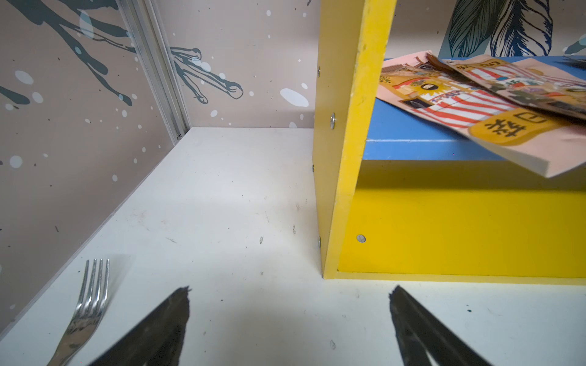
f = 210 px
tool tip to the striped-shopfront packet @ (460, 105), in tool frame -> right by 11.0cm; up by 6.8cm; forward by 7.5cm
